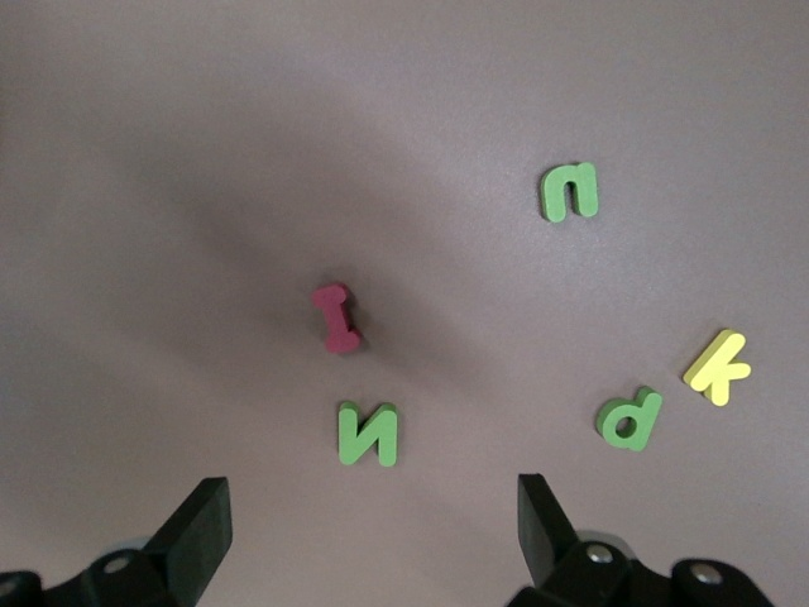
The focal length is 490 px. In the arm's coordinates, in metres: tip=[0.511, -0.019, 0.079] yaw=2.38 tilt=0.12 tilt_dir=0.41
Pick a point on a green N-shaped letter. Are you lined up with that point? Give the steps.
Green N-shaped letter: pixel (381, 430)
Spot straight below the gripper: (391, 385)
Gap right in the picture ~ -0.005 m
Gap up in the picture ~ -0.021 m
Picture right, in the arm's axes = (cos(yaw), sin(yaw)) = (cos(2.38), sin(2.38)) = (-0.724, 0.690)
Picture up, in the arm's axes = (-sin(yaw), cos(yaw)) = (-0.690, -0.724)
Move = gap right * picture right + gap up * picture up = -0.005 * (-0.724, 0.690) + (-0.021) * (-0.690, -0.724) = (0.018, 0.012) m
Target = tip + move = (0.511, -0.019) + (0.018, 0.012) = (0.529, -0.007) m
Distance to move = sqrt(0.018**2 + 0.012**2) = 0.022 m
Lined up (within 0.02 m)? 0.022 >= 0.02, so no
